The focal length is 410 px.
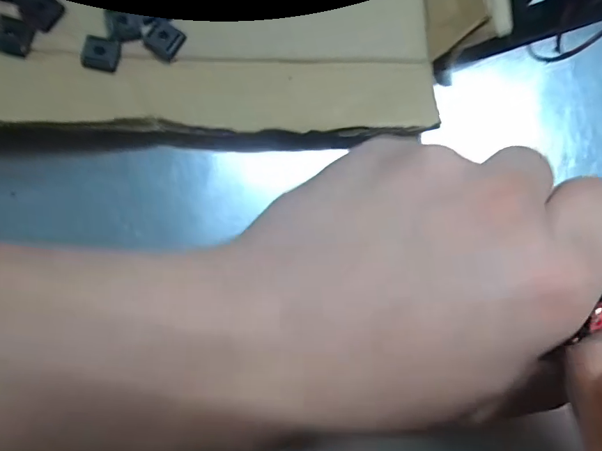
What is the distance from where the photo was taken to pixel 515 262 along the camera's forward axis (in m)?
0.10

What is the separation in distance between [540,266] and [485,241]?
1.4 centimetres

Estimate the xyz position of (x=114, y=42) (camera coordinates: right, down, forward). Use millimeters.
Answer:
(-77, -75, 169)

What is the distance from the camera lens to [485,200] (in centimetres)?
10.4

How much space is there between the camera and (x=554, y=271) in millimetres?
99

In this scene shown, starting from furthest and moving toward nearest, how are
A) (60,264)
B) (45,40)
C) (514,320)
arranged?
(45,40) > (60,264) > (514,320)

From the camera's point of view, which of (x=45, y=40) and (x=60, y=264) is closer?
(x=60, y=264)

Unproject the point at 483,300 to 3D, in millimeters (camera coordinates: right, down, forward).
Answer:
(44, 18, 99)

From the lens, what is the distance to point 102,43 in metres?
0.17

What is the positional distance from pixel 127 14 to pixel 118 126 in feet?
0.16

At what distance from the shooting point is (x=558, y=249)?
101 mm

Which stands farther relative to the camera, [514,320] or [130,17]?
[130,17]

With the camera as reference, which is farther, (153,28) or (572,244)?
(153,28)

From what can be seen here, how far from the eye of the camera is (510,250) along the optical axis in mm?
100

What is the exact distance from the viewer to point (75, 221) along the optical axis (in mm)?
156

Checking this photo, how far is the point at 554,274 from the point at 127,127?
0.15 m

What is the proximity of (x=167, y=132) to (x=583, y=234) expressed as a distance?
144mm

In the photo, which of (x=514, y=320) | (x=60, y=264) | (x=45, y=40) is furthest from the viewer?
(x=45, y=40)

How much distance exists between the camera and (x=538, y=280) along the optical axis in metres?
0.10

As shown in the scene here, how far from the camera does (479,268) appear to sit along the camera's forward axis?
0.10 m

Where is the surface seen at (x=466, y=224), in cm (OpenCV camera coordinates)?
(4.1, 0.0, 10.2)

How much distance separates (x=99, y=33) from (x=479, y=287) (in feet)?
0.56
